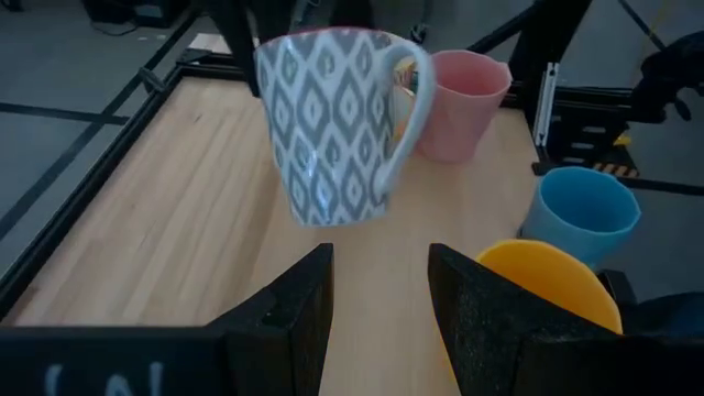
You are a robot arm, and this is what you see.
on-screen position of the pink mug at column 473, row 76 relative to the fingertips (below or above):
above
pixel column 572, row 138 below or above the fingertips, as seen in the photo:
above
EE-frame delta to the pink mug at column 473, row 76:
4.9 in right; 2.0 in up; 13.0 in forward
